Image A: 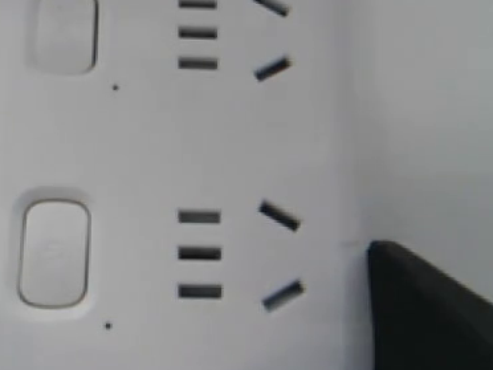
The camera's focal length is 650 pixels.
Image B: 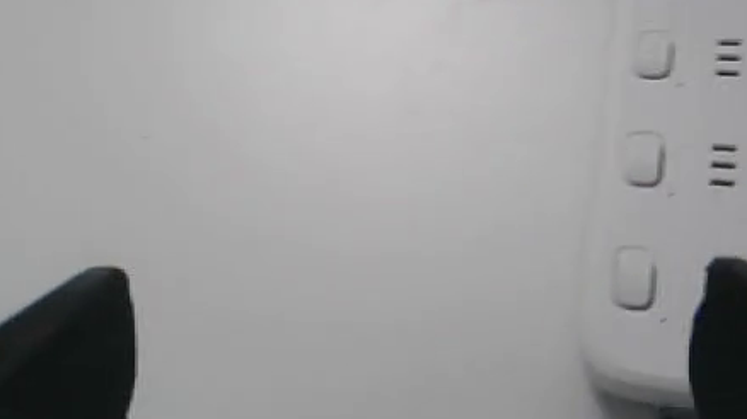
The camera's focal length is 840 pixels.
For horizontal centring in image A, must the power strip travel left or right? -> right
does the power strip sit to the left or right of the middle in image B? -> right
